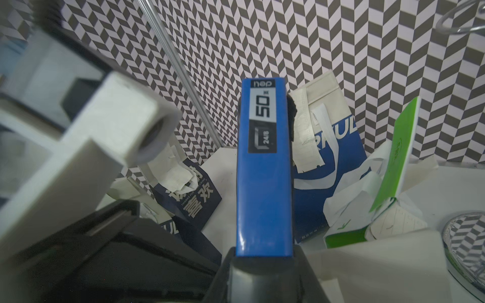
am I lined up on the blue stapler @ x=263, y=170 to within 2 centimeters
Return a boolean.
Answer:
False
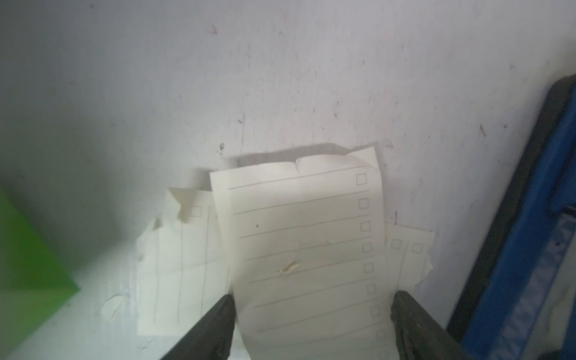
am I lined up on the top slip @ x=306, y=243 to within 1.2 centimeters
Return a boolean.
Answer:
False
